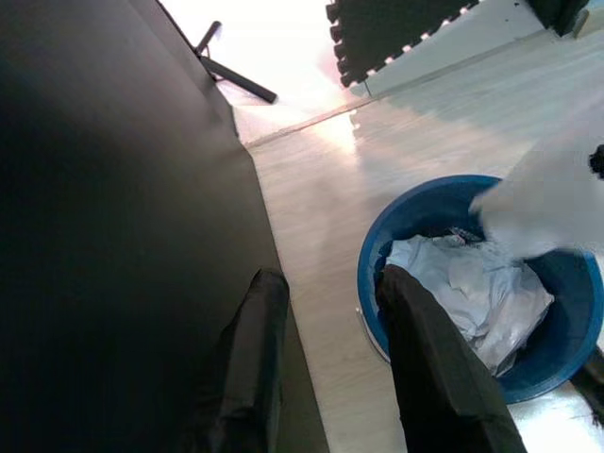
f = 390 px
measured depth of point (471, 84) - 33.3 in
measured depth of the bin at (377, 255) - 23.3 in
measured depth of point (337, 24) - 29.2 in
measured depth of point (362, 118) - 34.9 in
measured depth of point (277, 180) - 34.9 in
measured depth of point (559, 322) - 21.3 in
